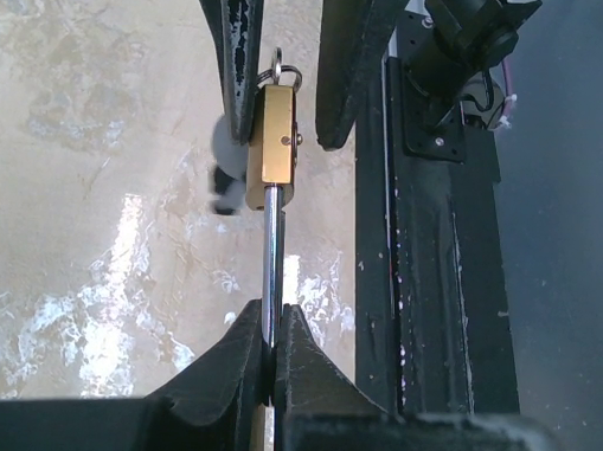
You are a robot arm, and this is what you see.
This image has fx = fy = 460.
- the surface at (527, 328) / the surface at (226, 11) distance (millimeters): 427
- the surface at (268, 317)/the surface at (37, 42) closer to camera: surface at (268, 317)
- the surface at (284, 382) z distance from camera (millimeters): 83
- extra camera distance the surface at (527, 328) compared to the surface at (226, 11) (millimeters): 329
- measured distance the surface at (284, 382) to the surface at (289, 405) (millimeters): 12
